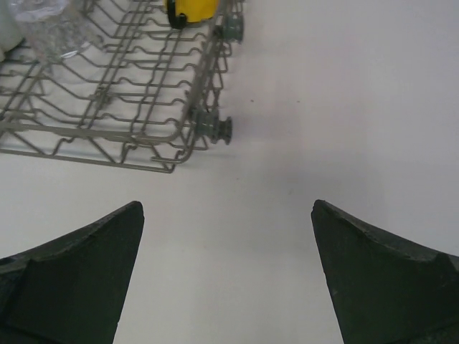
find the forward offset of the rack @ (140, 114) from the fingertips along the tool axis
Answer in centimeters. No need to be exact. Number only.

19

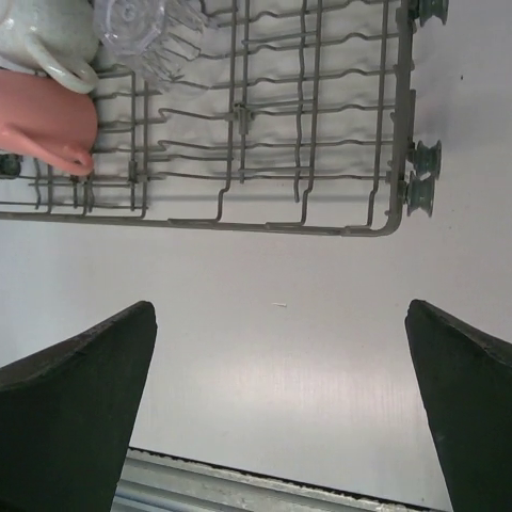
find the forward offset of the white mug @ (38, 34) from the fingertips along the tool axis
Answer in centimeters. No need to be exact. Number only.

32

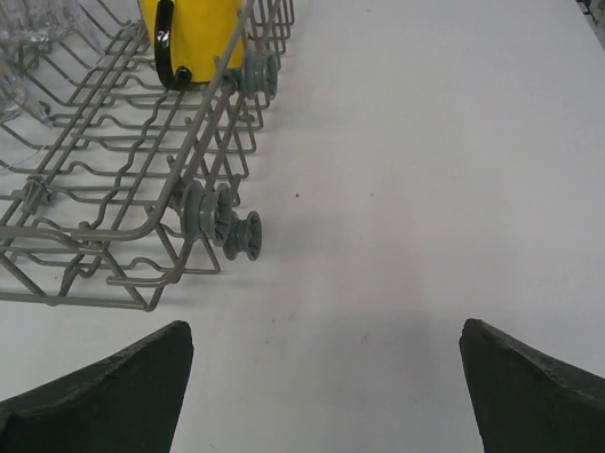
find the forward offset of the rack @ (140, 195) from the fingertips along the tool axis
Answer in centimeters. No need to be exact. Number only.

17

